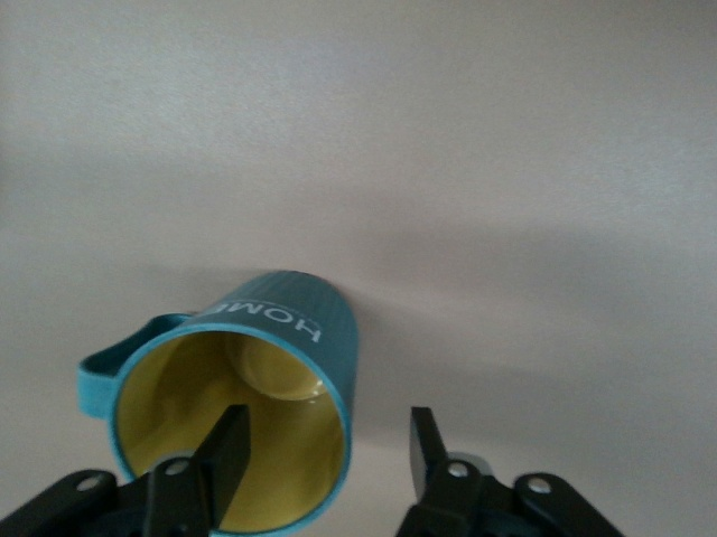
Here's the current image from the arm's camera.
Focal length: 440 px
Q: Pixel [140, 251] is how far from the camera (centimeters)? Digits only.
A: 23.2
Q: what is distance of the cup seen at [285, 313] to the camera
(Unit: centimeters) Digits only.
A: 15.5
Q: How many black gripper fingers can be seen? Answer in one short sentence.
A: There are two black gripper fingers.
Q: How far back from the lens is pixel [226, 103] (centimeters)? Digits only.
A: 21.3
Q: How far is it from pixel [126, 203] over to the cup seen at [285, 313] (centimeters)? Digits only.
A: 13.0
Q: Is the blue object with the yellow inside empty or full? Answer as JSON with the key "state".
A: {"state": "empty"}
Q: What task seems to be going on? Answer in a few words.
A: Picking up a mug
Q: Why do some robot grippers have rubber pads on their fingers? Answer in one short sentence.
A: Rubber pads add grip so that objects are less likely to slip.
